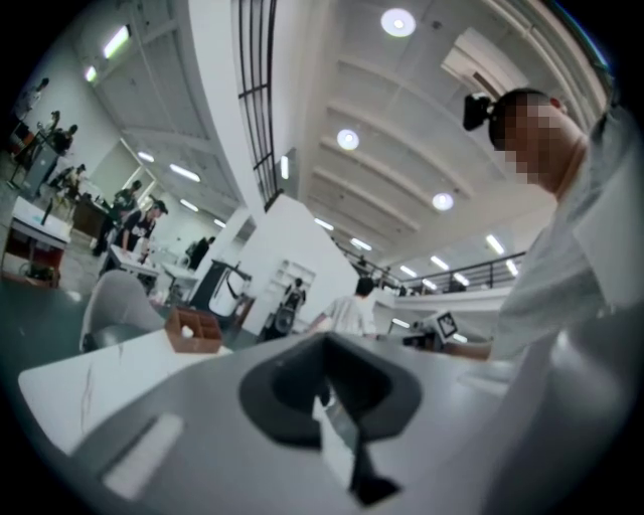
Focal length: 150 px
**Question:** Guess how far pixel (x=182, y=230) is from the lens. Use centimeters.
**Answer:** It's roughly 532.1cm from the lens.

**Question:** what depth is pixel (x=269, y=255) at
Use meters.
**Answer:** 3.765m from the camera.

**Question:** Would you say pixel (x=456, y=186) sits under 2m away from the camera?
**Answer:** no

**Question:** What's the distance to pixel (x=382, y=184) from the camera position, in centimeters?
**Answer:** I'd say 540.2cm.

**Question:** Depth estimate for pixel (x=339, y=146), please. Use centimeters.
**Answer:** Its depth is about 466.2cm.

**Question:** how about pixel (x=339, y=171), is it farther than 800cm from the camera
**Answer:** no

